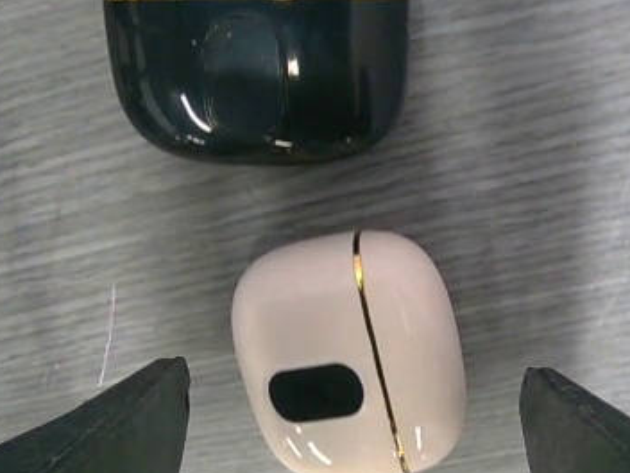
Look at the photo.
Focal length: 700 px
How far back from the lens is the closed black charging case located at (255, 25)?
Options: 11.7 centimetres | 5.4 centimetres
11.7 centimetres
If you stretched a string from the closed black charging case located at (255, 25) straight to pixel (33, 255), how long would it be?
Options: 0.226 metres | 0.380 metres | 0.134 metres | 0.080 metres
0.080 metres
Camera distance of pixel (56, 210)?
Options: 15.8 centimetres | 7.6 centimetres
15.8 centimetres
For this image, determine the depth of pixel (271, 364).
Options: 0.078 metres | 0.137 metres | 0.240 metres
0.137 metres
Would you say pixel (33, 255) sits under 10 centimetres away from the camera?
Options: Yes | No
No
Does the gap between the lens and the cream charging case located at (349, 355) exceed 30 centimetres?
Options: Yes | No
No
